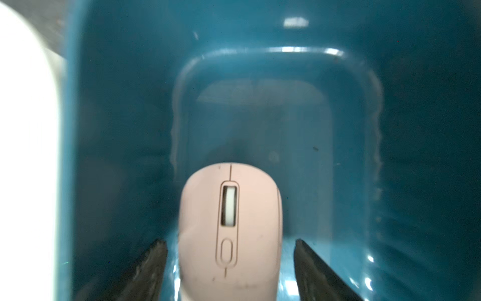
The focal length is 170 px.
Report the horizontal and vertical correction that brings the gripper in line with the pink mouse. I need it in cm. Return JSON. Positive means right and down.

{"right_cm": -0.1, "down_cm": -1.7}

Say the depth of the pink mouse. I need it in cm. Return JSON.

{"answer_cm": 8.9}

